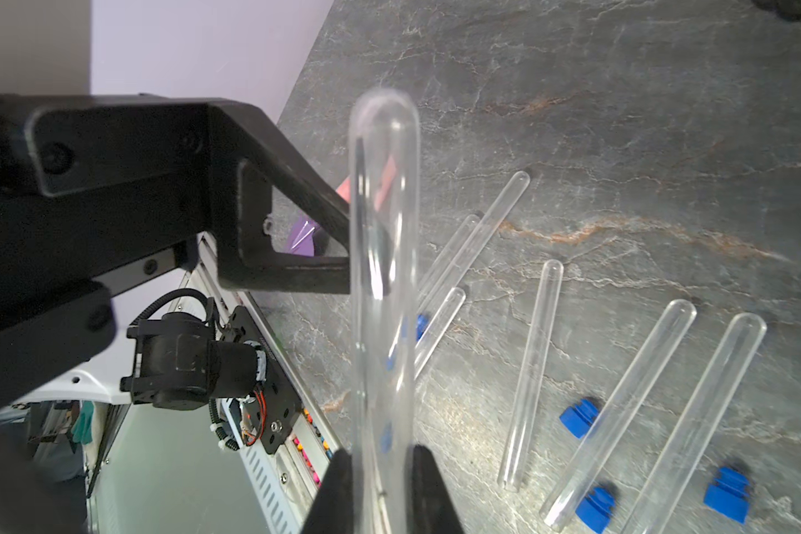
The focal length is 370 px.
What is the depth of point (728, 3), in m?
0.240
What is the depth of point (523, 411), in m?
0.265
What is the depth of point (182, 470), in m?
0.544
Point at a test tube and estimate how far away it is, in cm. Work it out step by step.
Location: (616, 415)
Edges: (549, 525), (686, 300)
Span in the image = sqrt((686 - 549)^2 + (525 - 300)^2) = 263 px
Real span ≈ 15.5 cm
Distance = focal length * real span / span in the image = 370 * 15.5 / 263 = 21.8 cm
